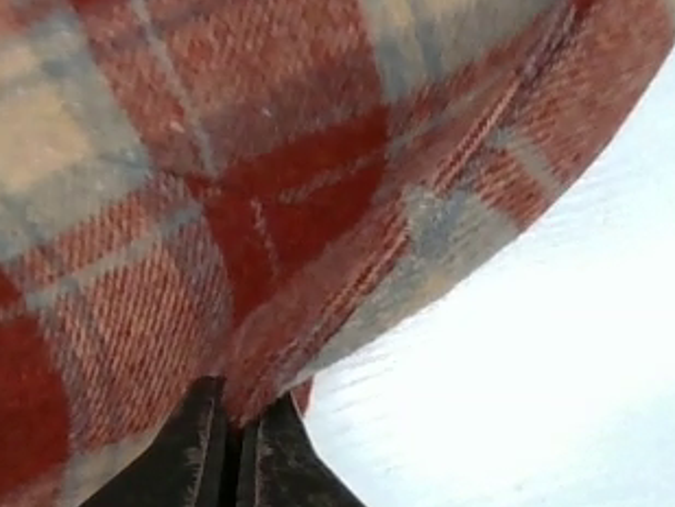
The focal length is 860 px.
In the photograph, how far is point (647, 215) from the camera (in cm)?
21.8

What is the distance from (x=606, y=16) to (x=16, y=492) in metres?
0.158

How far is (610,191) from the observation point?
0.706 feet

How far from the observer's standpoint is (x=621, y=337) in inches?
8.64

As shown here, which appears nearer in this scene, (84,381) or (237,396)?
(237,396)

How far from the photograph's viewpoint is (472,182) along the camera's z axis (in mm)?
166

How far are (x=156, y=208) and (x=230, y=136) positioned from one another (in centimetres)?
2.2

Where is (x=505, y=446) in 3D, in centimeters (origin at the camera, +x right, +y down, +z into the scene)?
(4.2, 4.9, 21.6)

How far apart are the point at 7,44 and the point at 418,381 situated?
0.397ft

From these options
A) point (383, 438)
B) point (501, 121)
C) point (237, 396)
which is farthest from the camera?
point (383, 438)

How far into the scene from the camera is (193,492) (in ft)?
0.300

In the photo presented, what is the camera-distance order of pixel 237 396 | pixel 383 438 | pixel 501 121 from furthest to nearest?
pixel 383 438, pixel 501 121, pixel 237 396

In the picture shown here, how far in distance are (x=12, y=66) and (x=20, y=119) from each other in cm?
1.1

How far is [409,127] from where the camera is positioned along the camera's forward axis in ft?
0.622

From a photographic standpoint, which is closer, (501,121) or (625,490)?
(501,121)

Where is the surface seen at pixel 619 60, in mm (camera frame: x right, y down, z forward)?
(58, -40, 184)

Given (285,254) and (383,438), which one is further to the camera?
(383,438)

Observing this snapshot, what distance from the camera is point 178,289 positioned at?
0.181m

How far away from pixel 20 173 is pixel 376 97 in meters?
0.078

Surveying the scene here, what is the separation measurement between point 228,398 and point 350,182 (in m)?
0.071

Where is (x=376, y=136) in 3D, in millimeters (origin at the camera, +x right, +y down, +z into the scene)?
(8, -25, 189)

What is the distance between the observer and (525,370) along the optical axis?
0.215 meters

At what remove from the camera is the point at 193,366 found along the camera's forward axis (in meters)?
0.181
